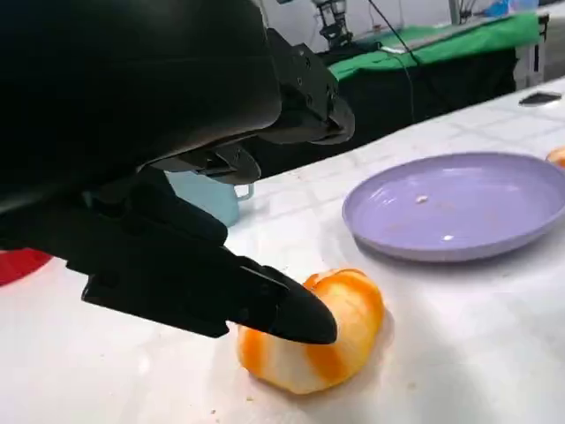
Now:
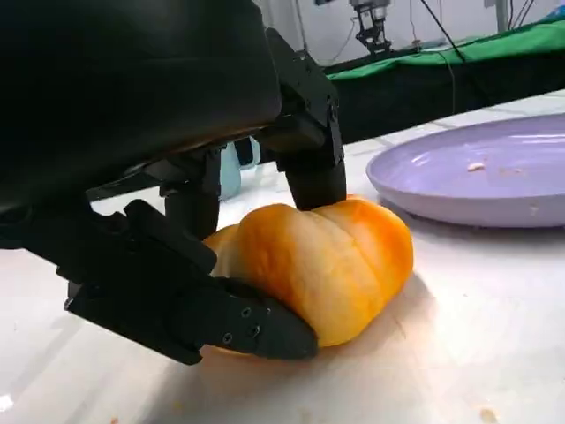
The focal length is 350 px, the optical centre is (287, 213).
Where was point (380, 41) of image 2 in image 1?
[342, 33]
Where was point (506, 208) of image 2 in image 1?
[425, 255]
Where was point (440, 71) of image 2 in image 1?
[398, 74]
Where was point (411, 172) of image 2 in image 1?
[372, 206]
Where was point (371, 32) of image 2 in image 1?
[333, 28]
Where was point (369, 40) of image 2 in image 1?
[332, 35]
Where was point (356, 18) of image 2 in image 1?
[318, 15]
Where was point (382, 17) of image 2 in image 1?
[343, 10]
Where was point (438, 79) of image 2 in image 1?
[396, 81]
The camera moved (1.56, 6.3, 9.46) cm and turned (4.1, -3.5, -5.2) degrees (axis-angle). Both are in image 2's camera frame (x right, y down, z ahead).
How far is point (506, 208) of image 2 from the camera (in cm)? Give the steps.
Same point in image 1: (425, 255)
Lens distortion: small
Without the rotation = (425, 255) rotated by (-4.1, 3.5, 5.2) degrees = (447, 296)
Parallax in y = 296 − 208 = 88 px
Pixels from centre = 296 − 213 = 83 px
Depth = (focal length × move down − pixels from centre × move ahead) ÷ parallax = (350 × 6.3 − 83 × 9.46) ÷ 88 = (2205 − 785.18) ÷ 88 = 1419.82 ÷ 88 = 16.1 cm
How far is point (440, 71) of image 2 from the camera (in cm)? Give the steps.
Same point in image 1: (398, 74)
Lens distortion: small
Without the rotation = (398, 74) rotated by (-4.1, 3.5, 5.2) degrees = (430, 111)
Parallax in y = 111 − 71 = 40 px
Pixels from centre = 111 − 213 = -102 px
Depth = (focal length × move down − pixels from centre × move ahead) ÷ parallax = (350 × 6.3 − (-102) × 9.46) ÷ 40 = (2205 − (-964.92)) ÷ 40 = 3169.92 ÷ 40 = 79.2 cm
